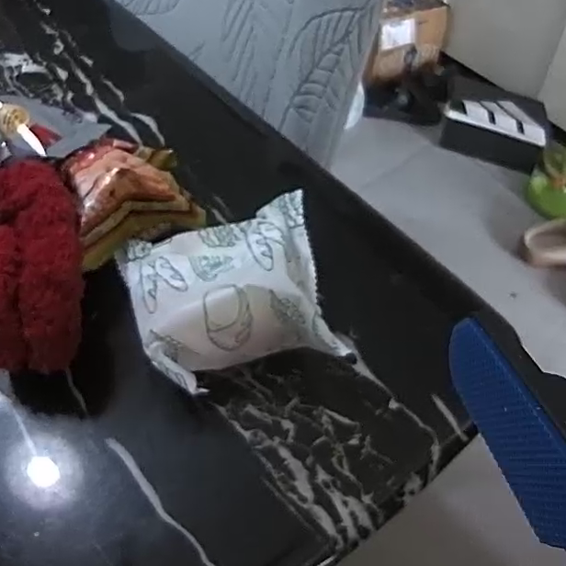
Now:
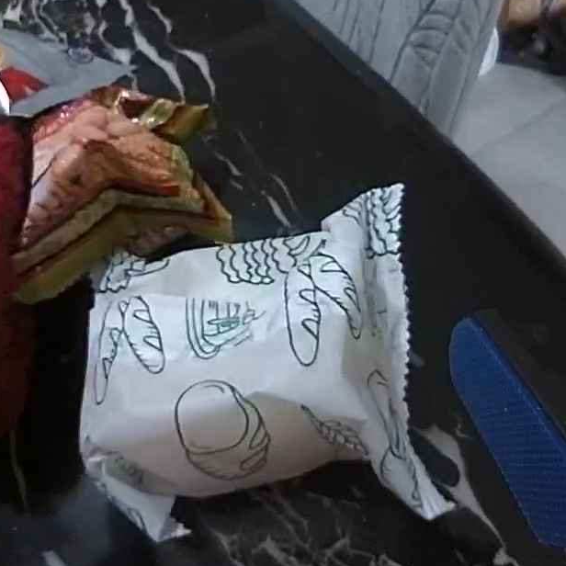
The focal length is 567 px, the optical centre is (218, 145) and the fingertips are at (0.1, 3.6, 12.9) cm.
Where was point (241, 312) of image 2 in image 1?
[222, 259]
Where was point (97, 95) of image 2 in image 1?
[103, 142]
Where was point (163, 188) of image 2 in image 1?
[164, 196]
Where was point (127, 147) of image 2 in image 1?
[142, 172]
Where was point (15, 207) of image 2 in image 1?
[75, 210]
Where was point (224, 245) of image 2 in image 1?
[200, 229]
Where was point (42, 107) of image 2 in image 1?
[68, 150]
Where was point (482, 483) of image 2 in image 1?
[373, 364]
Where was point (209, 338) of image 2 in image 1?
[208, 272]
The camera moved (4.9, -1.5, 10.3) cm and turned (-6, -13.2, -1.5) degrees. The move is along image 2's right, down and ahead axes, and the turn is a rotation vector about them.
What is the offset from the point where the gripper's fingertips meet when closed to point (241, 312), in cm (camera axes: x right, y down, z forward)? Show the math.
Same point in image 1: (222, 259)
Lens distortion: small
Without the rotation = (222, 259) rotated by (6, 13.2, 1.5) degrees = (352, 202)
Disparity in x = 352 − 241 = 111 px
Pixels from centre = 352 − 218 = 134 px
Depth = (focal length × move right − pixels from centre × move ahead) ÷ disparity = (567 × 4.9 − 134 × 10.3) ÷ 111 = (2778.3 − 1380.2) ÷ 111 = 1398.1 ÷ 111 = 12.6 cm
Right of the camera = (x − centre x) × depth ÷ focal length = (241 − 218) × 12.6 ÷ 567 = 0.5 cm
Down from the camera = (y − centre y) × depth ÷ focal length = (312 − 145) × 12.6 ÷ 567 = 3.7 cm
From the fingertips = (right, down, depth) − fingertips = (0.5, 3.7, 12.6) − (0.1, 3.6, 12.9) = (0.4, 0.1, -0.3) cm
Would closing now pinch that exact spot? yes
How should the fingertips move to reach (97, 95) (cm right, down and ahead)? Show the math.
Same point in image 1: (103, 142)
Lens distortion: small
Without the rotation = (103, 142) rotated by (6, 13.2, 1.5) degrees = (236, 81)
Disparity in x = 236 − 97 = 139 px
Pixels from centre = 236 − 218 = 18 px
Depth = (focal length × move right − pixels from centre × move ahead) ÷ disparity = (567 × 4.9 − 18 × 10.3) ÷ 139 = (2778.3 − 185.4) ÷ 139 = 2592.9 ÷ 139 = 18.7 cm
Right of the camera = (x − centre x) × depth ÷ focal length = (97 − 218) × 18.7 ÷ 567 = -4.0 cm
Down from the camera = (y − centre y) × depth ÷ focal length = (95 − 145) × 18.7 ÷ 567 = -1.6 cm
From the fingertips = (right, down, depth) − fingertips = (-4.0, -1.6, 18.7) − (0.1, 3.6, 12.9) = (-4.1, -5.2, 5.8) cm
Would closing now pinch that exact spot? no
